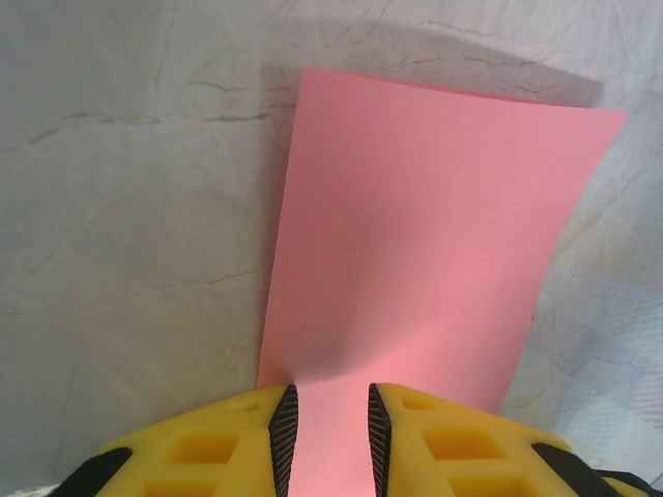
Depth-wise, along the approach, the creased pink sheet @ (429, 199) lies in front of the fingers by 0.018 metres.
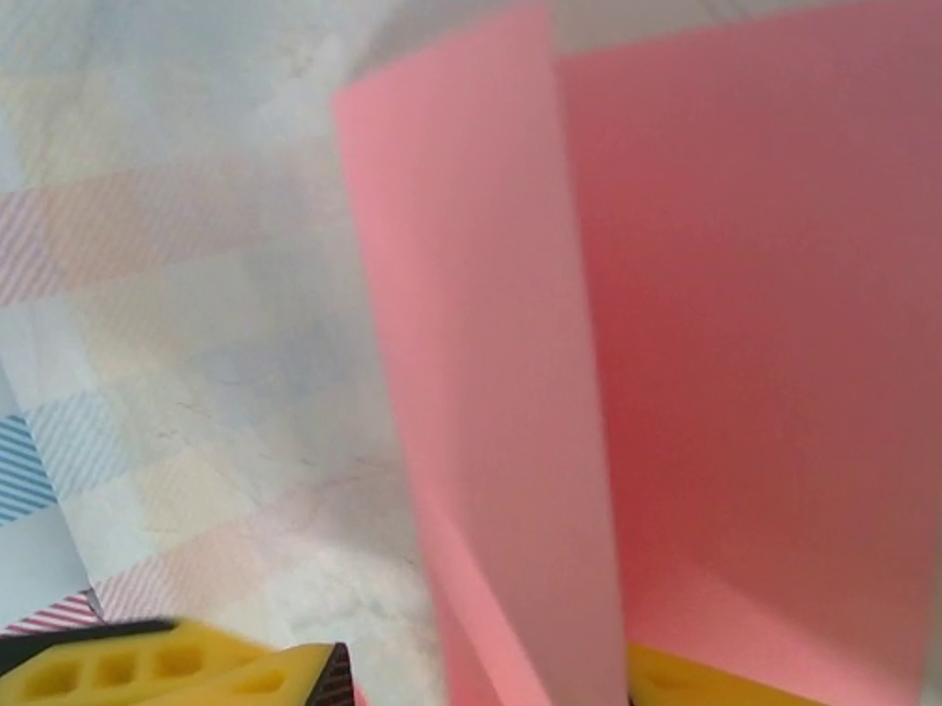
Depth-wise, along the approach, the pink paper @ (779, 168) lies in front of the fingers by 0.014 metres.
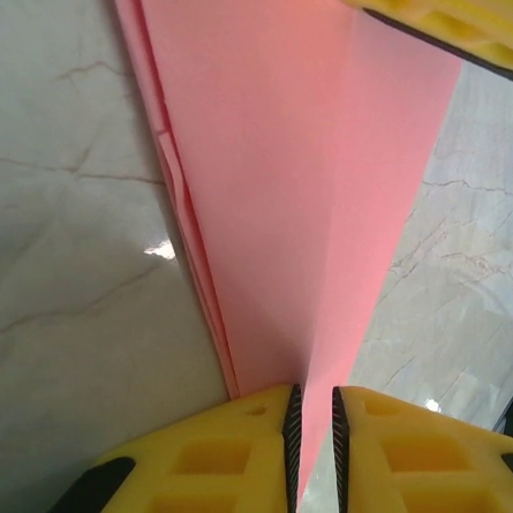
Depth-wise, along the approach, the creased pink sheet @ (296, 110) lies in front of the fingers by 0.010 metres.
